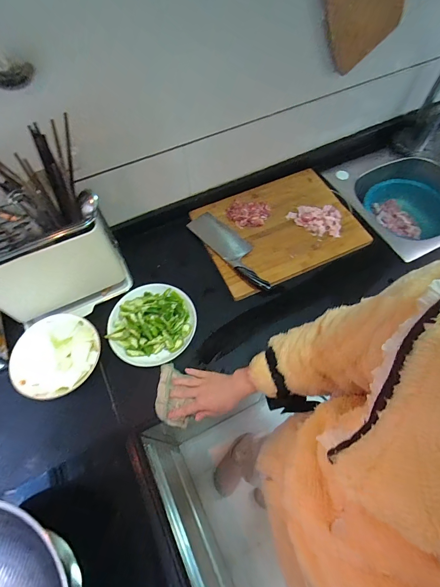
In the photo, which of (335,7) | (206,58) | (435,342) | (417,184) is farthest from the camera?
(417,184)

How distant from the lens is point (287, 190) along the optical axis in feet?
2.906

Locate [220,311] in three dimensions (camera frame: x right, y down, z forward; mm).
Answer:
(1, 42, 737)

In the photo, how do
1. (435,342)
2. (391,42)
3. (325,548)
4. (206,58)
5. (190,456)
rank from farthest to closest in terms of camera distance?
(190,456) → (206,58) → (391,42) → (325,548) → (435,342)

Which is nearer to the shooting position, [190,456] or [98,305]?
[98,305]

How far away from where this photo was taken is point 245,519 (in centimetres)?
123.5

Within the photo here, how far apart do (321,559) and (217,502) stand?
1.107 meters

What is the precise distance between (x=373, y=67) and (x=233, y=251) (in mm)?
569

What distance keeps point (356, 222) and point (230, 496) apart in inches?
45.13

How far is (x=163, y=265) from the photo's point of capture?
2.638 feet

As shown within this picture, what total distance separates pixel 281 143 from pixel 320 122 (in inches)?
5.25

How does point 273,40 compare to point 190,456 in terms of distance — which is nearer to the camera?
point 273,40

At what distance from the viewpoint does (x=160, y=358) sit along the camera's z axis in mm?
676

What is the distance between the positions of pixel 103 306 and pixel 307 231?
1.833ft

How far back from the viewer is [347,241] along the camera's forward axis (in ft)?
2.623

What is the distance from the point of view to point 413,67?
846 millimetres

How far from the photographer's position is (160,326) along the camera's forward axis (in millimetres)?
684

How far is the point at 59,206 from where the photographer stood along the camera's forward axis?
0.555 meters

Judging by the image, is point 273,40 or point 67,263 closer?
point 67,263

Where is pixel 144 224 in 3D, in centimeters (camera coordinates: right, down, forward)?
(-20.0, -18.2, 81.7)

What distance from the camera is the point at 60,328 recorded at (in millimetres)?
690

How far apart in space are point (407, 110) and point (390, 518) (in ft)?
3.988

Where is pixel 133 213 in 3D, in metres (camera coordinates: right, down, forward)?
(-0.223, -0.206, 0.799)
